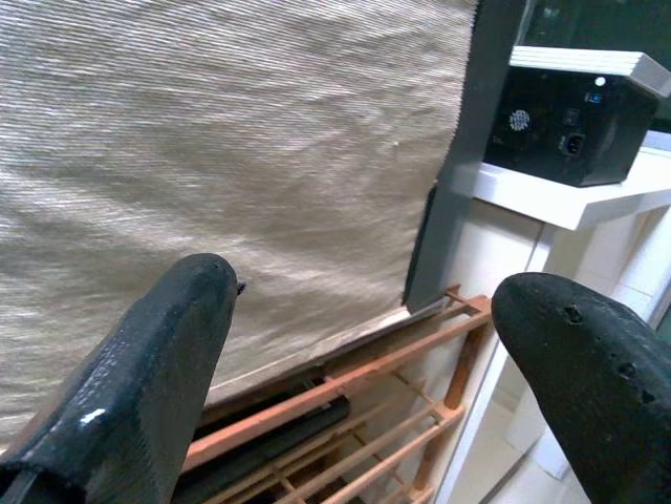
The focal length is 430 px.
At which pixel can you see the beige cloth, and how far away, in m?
(231, 137), 0.225 m

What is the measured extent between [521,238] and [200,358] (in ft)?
1.75

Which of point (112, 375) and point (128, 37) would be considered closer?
point (112, 375)

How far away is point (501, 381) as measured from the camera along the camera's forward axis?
615 mm

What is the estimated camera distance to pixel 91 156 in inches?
7.43

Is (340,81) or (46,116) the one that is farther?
(340,81)

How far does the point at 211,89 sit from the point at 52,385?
0.558 feet

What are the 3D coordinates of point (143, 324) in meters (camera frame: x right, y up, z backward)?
(-0.029, -0.012, -0.065)

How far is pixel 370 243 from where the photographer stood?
34.5cm

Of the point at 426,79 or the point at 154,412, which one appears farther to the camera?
the point at 426,79

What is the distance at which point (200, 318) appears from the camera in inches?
3.10

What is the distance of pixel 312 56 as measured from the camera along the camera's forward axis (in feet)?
0.79

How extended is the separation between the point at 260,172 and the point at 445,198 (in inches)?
8.59

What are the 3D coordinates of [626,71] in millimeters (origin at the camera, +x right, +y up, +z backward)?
(335, 198, -481)

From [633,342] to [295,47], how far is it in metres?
0.22

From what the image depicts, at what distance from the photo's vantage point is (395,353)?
1.402 ft

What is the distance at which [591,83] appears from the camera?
0.51 meters

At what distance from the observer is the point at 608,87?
0.50 meters
